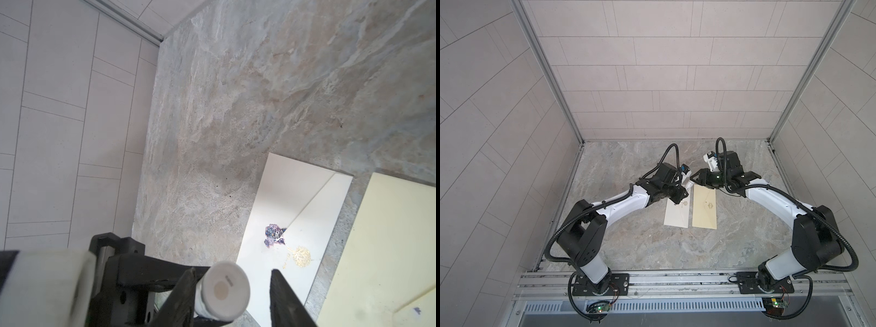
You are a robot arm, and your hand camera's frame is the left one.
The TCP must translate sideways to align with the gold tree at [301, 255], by 4 inches to the right.
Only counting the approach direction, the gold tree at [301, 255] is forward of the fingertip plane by 4 inches.
